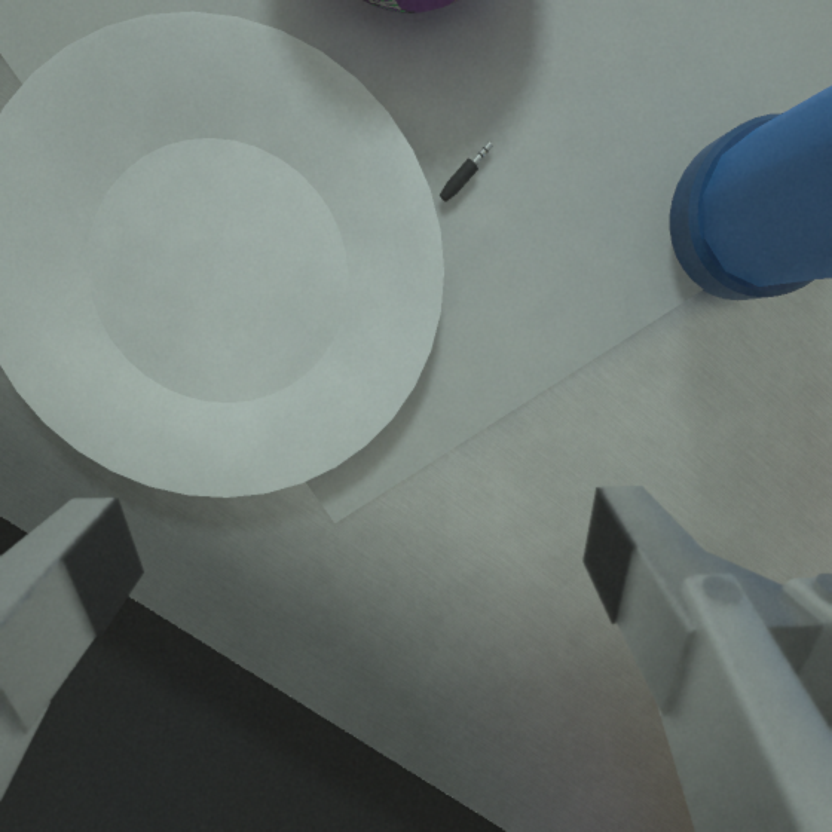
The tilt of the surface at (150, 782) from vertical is 0°.
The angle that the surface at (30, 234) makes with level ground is 11°.
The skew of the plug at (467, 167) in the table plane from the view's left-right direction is 48°.
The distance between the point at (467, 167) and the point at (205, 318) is 6 in.
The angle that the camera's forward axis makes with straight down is 9°.
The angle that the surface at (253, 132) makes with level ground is 19°.
